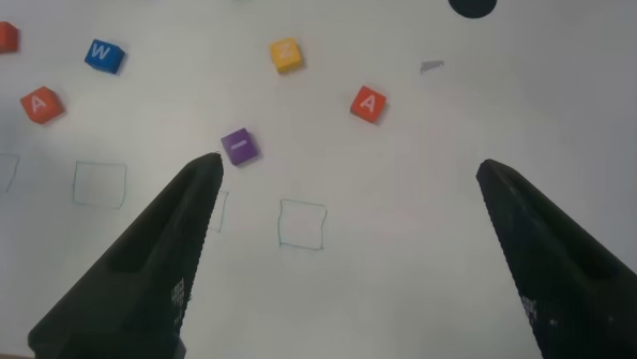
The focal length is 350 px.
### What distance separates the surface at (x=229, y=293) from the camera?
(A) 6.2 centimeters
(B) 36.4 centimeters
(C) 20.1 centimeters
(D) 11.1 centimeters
B

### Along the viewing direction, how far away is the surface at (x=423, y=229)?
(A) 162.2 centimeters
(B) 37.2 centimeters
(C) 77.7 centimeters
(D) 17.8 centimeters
B

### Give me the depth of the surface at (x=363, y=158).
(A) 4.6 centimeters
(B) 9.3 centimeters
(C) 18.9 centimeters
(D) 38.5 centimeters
D

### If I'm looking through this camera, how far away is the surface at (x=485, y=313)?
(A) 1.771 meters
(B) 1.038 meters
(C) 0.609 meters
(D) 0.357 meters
D

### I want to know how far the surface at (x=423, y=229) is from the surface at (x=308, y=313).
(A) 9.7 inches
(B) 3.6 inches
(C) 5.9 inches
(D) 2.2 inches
C

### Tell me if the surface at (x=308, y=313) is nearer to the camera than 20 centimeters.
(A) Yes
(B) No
B

